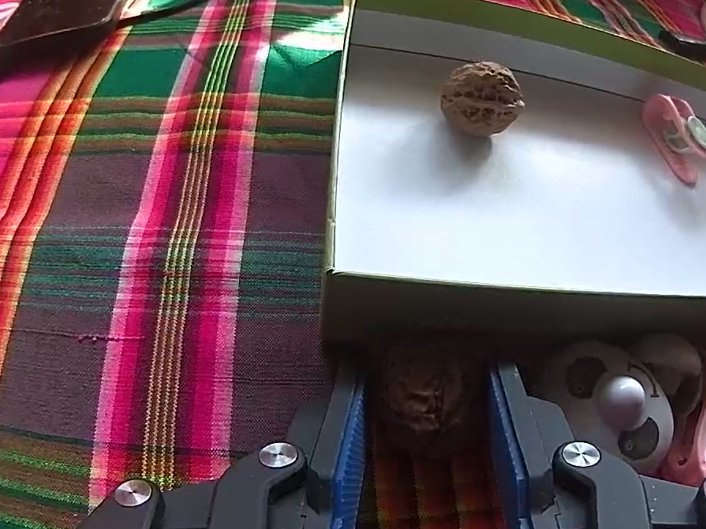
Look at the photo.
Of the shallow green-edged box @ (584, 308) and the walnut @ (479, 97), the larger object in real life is the shallow green-edged box.
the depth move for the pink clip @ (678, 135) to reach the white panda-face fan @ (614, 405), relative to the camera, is closer
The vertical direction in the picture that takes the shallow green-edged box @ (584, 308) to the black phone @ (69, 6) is up.
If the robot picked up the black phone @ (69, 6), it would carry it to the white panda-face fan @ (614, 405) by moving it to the right in the frame.
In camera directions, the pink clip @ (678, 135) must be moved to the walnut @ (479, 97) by 11 cm left, 0 cm up and 4 cm back.
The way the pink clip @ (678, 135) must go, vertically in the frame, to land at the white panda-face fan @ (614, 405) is down.
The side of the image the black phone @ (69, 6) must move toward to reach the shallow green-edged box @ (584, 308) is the right.
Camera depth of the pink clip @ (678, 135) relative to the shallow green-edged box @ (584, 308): farther.
